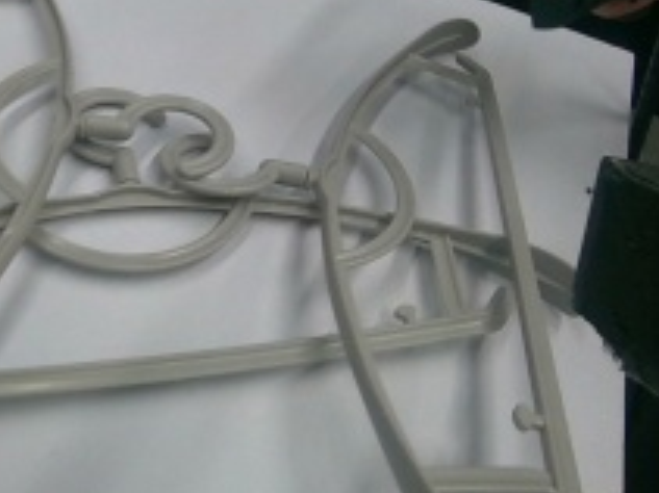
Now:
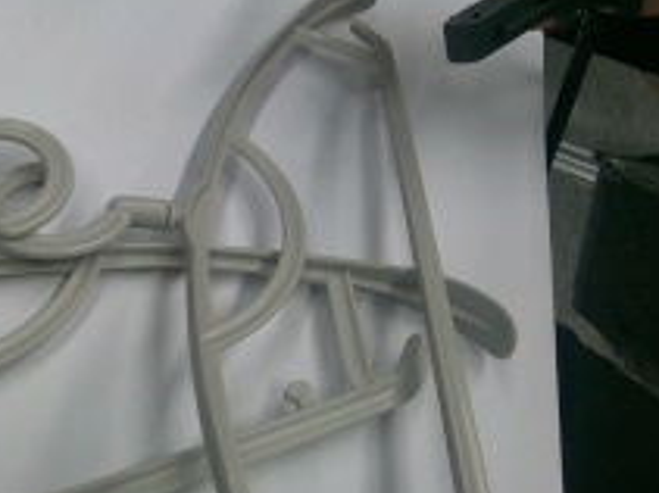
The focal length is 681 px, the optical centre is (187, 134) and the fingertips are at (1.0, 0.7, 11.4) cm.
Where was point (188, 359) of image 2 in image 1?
[323, 276]
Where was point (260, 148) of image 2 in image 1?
[379, 139]
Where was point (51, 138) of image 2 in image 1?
[217, 114]
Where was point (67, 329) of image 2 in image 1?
[226, 250]
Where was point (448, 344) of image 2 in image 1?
[530, 289]
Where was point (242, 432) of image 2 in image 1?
[366, 330]
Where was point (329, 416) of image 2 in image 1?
[431, 331]
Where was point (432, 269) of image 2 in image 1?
[520, 239]
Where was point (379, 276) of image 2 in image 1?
[474, 241]
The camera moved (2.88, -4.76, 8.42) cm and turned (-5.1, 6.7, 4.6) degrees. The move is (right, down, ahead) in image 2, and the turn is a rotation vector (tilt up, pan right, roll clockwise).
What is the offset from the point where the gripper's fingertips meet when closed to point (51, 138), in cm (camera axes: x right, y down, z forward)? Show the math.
Match in image 1: (217, 114)
Lens distortion: small
With the camera's turn undone = (217, 114) rotated by (5.1, -6.7, -4.6) degrees = (133, 54)
Parallax in y = 54 − 138 = -84 px
Pixels from centre = 54 − 134 = -80 px
Depth = (focal length × move down − pixels from centre × move ahead) ÷ parallax = (681 × (-4.76) − (-80) × 8.42) ÷ (-84) = (-3241.56 − (-673.6)) ÷ (-84) = -2567.96 ÷ (-84) = 30.6 cm
Right of the camera = (x − centre x) × depth ÷ focal length = (51 − 187) × 30.6 ÷ 681 = -6.1 cm
Down from the camera = (y − centre y) × depth ÷ focal length = (138 − 134) × 30.6 ÷ 681 = 0.2 cm
Offset = (right, down, depth) − fingertips = (-6.1, 0.2, 30.6) − (1.0, 0.7, 11.4) = (-7.1, -0.5, 19.2) cm
Is that point where the fingertips would close? no
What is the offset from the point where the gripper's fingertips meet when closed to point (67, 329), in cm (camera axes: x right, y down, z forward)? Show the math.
Match in image 1: (226, 250)
Lens distortion: small
With the camera's turn undone = (226, 250) rotated by (5.1, -6.7, -4.6) degrees = (153, 188)
Parallax in y = 188 − 329 = -141 px
Pixels from centre = 188 − 134 = 54 px
Depth = (focal length × move down − pixels from centre × move ahead) ÷ parallax = (681 × (-4.76) − 54 × 8.42) ÷ (-141) = (-3241.56 − 454.68) ÷ (-141) = -3696.24 ÷ (-141) = 26.2 cm
Right of the camera = (x − centre x) × depth ÷ focal length = (67 − 187) × 26.2 ÷ 681 = -4.6 cm
Down from the camera = (y − centre y) × depth ÷ focal length = (329 − 134) × 26.2 ÷ 681 = 7.5 cm
Offset = (right, down, depth) − fingertips = (-4.6, 7.5, 26.2) − (1.0, 0.7, 11.4) = (-5.6, 6.8, 14.8) cm
Is that point where the fingertips would close? no
